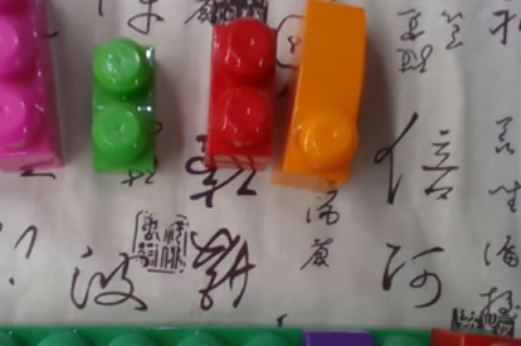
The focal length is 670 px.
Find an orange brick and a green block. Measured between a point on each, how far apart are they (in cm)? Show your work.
Orange brick: at (326, 90), depth ≈ 32.2 cm
Green block: at (123, 60), depth ≈ 31.8 cm
Gap across the image ≈ 9.7 cm
Depth gap = 32.2 - 31.8 = 0.4 cm
Distance = sqrt(gap across the image^2 + depth gap^2) = sqrt(9.7^2 + 0.4^2) = 9.7 cm
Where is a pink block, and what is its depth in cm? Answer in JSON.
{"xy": [11, 51], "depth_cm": 29.5}
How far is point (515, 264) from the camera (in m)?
0.36
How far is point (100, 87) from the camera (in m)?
0.33
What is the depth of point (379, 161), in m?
0.36
